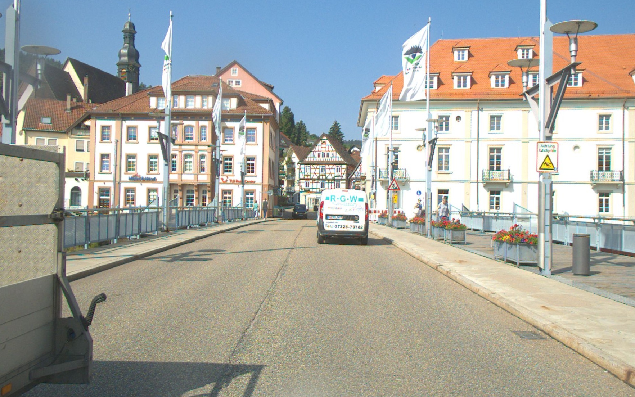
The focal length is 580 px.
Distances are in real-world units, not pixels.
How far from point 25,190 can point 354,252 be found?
12772 mm

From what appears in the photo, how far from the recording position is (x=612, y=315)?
283 inches

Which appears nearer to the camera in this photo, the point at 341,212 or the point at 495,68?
the point at 341,212

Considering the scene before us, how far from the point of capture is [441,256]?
578 inches

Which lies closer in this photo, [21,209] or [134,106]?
[21,209]

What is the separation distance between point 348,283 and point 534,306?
132 inches

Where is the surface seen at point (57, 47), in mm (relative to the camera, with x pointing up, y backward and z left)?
(3226, -13062, 5831)

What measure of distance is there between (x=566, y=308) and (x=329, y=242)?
41.5 ft

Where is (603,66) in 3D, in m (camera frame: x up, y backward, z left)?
(11.54, -52.96, -26.25)

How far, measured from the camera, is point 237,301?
26.7ft

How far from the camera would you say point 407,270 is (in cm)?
1233

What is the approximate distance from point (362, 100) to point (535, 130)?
15.3 m

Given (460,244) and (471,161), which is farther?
(471,161)

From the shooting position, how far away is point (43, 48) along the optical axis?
13046 millimetres

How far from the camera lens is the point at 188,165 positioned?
2451 inches

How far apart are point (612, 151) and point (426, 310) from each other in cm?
4789

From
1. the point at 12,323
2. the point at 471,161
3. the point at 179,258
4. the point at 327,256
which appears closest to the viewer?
the point at 12,323

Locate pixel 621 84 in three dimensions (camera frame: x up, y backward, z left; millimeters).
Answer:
(9600, -50809, -26752)

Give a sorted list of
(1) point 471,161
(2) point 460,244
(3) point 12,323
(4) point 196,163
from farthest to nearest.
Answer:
1. (4) point 196,163
2. (1) point 471,161
3. (2) point 460,244
4. (3) point 12,323

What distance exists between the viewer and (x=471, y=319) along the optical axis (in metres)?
7.29

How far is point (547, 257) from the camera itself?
1465 centimetres

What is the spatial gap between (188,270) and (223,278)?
1454mm

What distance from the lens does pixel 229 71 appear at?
236ft
